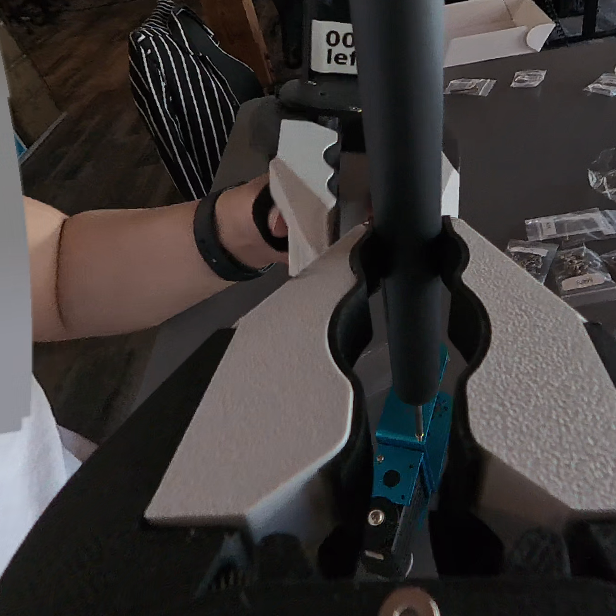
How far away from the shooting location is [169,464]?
77 millimetres

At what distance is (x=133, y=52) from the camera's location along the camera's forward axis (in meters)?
1.479

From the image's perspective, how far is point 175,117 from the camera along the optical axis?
155.2 cm

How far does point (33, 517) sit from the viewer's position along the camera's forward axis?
0.311 m

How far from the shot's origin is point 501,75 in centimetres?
63.7

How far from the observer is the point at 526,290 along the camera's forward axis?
0.097 metres

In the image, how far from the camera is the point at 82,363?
2.070 meters

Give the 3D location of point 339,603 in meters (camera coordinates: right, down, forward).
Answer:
(0.004, 0.029, 0.055)

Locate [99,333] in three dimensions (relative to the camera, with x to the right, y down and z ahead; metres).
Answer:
(-0.153, 0.015, 0.444)

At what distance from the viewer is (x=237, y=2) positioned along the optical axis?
337.5 centimetres

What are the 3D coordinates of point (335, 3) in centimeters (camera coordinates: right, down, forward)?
(1.4, -14.8, 23.7)

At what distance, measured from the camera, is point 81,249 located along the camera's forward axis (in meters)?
0.409
